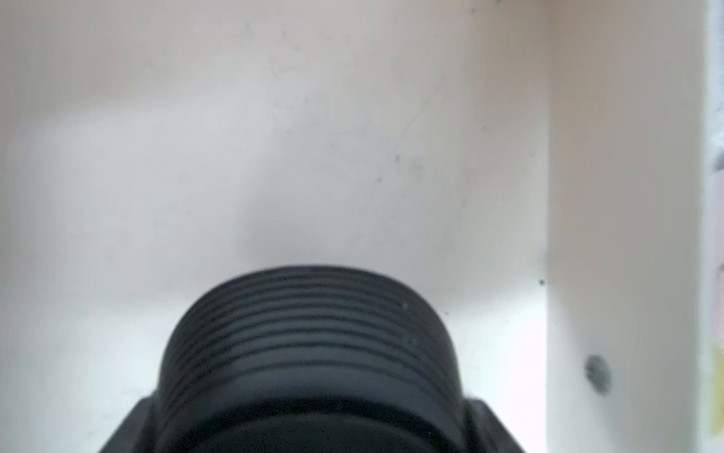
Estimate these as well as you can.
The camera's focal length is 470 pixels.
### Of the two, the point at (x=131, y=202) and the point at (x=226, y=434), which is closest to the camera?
Should be the point at (x=226, y=434).

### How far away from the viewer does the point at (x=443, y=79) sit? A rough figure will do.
Estimated at 142 millimetres.

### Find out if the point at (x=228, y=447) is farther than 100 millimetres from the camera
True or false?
False

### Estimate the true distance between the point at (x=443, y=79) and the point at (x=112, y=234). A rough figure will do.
approx 109 millimetres

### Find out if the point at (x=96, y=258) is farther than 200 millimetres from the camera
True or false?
False

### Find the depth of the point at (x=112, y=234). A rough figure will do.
135 millimetres or so.

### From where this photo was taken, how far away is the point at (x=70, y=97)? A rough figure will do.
I'd say 126 millimetres.

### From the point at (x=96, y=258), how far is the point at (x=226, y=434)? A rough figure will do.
Best guess: 93 millimetres.

